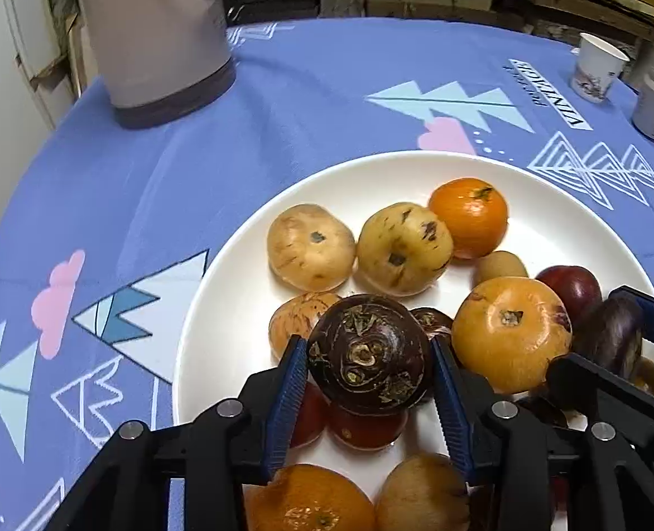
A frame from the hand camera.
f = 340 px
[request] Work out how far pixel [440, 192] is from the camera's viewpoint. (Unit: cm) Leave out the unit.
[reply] 17.1
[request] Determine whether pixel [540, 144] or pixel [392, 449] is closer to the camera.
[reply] pixel [392, 449]
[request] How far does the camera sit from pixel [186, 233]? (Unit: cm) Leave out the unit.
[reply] 22.3
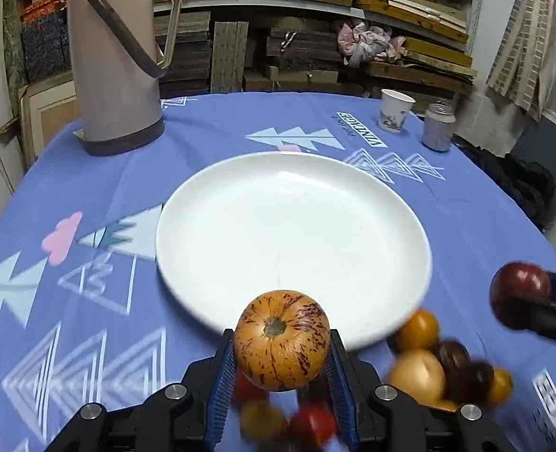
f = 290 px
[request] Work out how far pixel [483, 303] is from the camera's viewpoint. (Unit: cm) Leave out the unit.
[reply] 24.9
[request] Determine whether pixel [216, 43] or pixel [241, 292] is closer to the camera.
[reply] pixel [241, 292]
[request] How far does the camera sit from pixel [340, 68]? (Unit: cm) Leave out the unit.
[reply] 135.9
